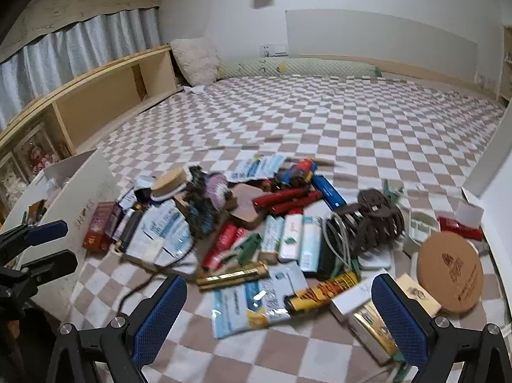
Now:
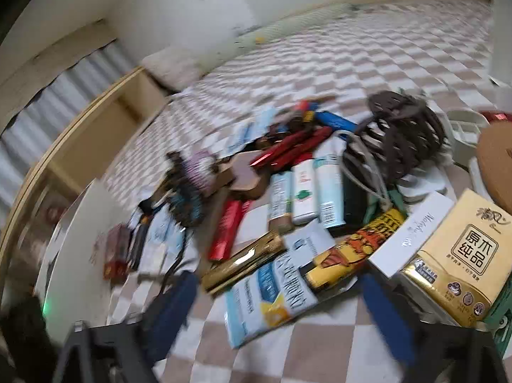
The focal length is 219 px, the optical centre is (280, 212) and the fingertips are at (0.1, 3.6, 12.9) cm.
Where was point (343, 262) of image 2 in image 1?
[314, 298]
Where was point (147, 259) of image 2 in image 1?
[139, 246]
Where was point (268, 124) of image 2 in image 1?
[274, 170]
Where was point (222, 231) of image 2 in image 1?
[218, 247]
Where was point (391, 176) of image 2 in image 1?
[355, 249]
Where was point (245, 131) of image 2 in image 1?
[250, 165]
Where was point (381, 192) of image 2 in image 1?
[346, 259]
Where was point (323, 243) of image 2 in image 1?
[298, 281]
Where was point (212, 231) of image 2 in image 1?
[210, 244]
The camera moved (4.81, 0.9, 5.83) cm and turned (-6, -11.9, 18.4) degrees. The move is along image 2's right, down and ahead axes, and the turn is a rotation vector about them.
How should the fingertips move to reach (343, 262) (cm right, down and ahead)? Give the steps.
Match in image 1: (314, 298)
Lens distortion: small
Corrected for the turn = (314, 298) rotated by (6, 11.9, -18.4) degrees = (384, 255)
Disparity in x = 384 - 343 = 41 px
Pixels from centre = 384 - 280 = 104 px
Depth = (focal length * move right - pixels from centre * move ahead) / disparity = (219 * 4.81 - 104 * 5.83) / 41 = (1053.39 - 606.32) / 41 = 447.07 / 41 = 10.9 cm
Right of the camera ~ 3.3 cm
Down from the camera ~ 2.6 cm
Offset = (right, down, depth) - fingertips = (3.3, 2.6, 10.9) - (0.1, 3.6, 12.9) = (3.2, -1.0, -2.0) cm
Between the fingers? maybe
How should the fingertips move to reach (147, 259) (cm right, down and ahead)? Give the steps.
Match in image 1: (139, 246)
Lens distortion: large, but it has little effect on this depth
Corrected for the turn = (139, 246) rotated by (6, 11.9, -18.4) degrees = (210, 252)
Disparity in x = 210 - 147 = 63 px
Pixels from centre = 210 - 280 = -70 px
Depth = (focal length * move right - pixels from centre * move ahead) / disparity = (219 * 4.81 - (-70) * 5.83) / 63 = (1053.39 - (-408.1)) / 63 = 1461.49 / 63 = 23.2 cm
Right of the camera ~ -16.4 cm
Down from the camera ~ 5.8 cm
Offset = (right, down, depth) - fingertips = (-16.4, 5.8, 23.2) - (0.1, 3.6, 12.9) = (-16.5, 2.2, 10.3) cm
Between the fingers? no
